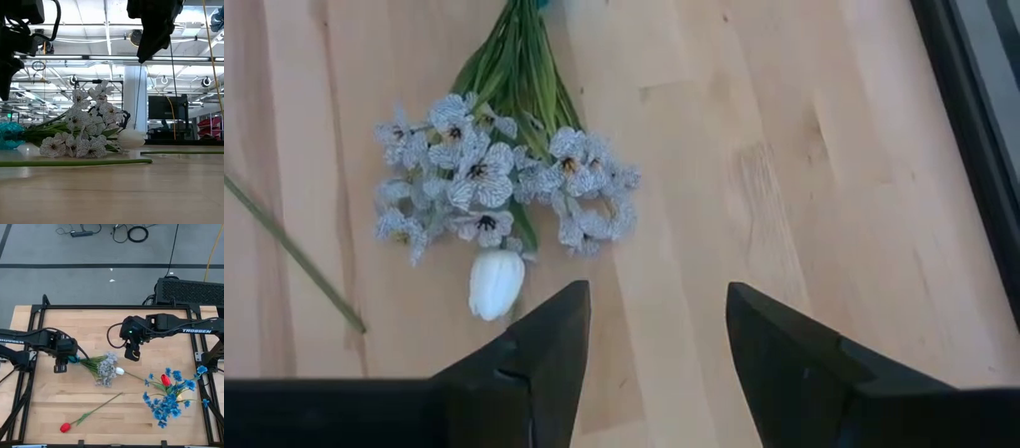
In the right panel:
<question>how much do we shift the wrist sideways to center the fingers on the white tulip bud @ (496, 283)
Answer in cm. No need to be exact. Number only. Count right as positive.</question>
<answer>-9</answer>
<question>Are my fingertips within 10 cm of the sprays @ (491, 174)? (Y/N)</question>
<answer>N.</answer>
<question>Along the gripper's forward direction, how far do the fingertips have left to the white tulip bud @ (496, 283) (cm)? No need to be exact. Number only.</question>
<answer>13</answer>
